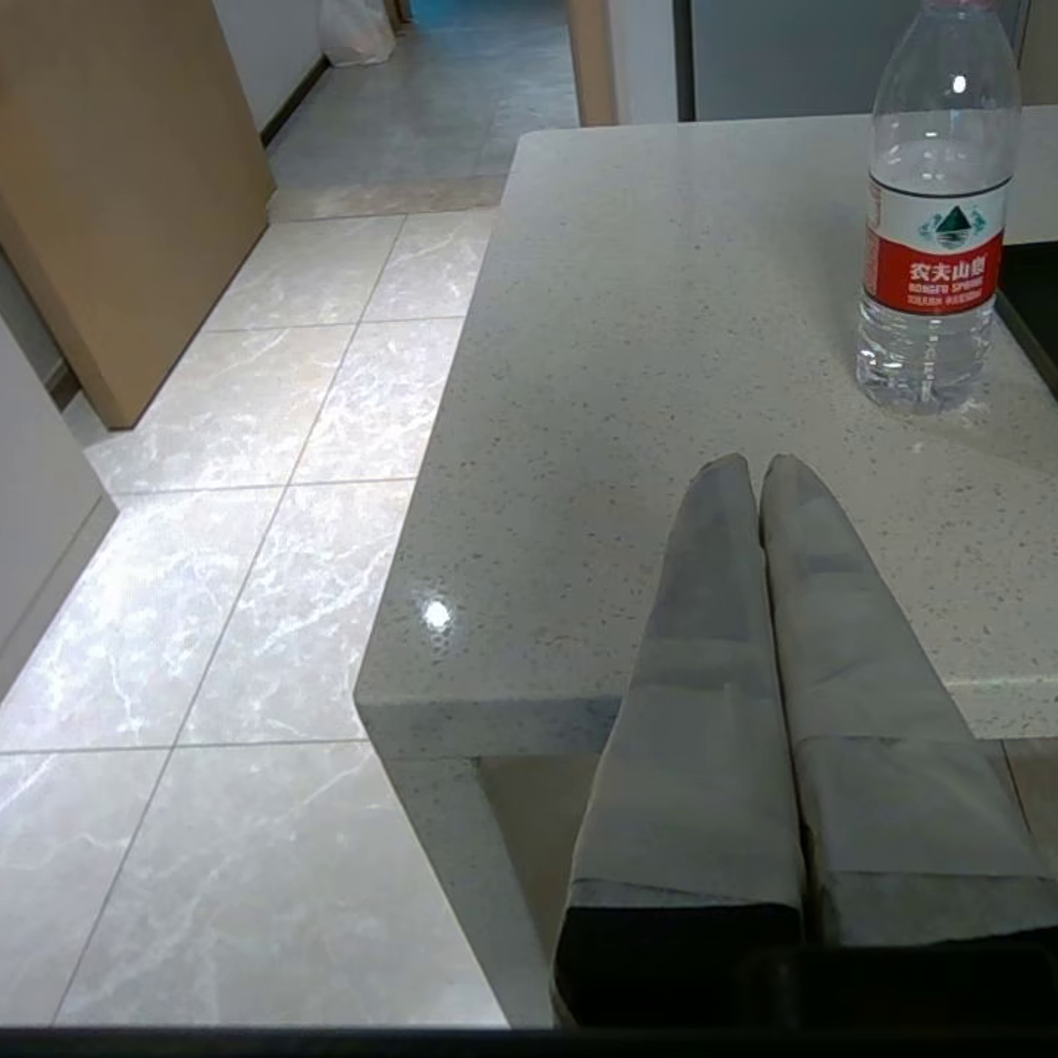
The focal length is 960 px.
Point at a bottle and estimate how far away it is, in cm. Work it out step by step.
Pixel: (942, 144)
Edges: (869, 200), (1004, 209)
Size in the image = √((1004 − 869)² + (209 − 200)²) = 135 px
Actual size ≈ 6.2 cm
Distance from the camera = focal length × actual size ÷ size in the image = 960 × 6.2 ÷ 135 = 44.1 cm
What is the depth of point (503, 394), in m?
0.56
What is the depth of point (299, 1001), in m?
1.14
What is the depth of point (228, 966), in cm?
118.6
